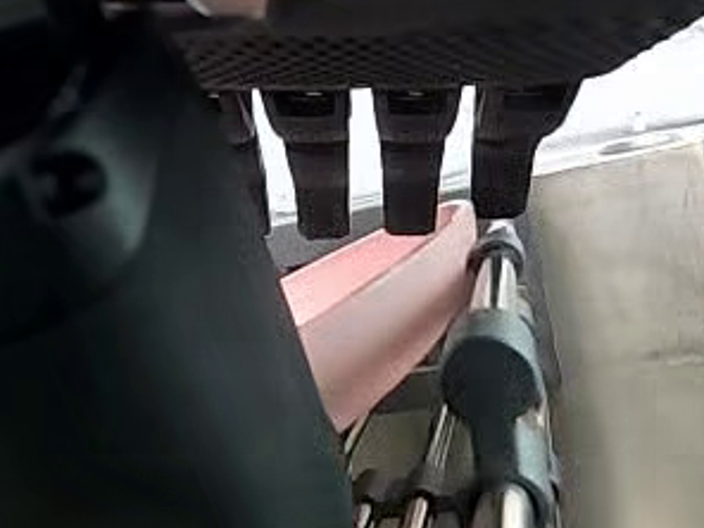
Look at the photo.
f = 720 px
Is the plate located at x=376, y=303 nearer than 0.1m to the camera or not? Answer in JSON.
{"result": false}

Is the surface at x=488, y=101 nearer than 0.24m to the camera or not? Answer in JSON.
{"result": true}

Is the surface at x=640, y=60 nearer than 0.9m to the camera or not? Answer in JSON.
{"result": true}

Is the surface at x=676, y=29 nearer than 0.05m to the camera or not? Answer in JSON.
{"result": false}

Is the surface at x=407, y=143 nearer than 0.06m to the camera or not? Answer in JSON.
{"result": false}

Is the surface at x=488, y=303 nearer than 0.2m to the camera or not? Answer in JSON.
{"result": true}

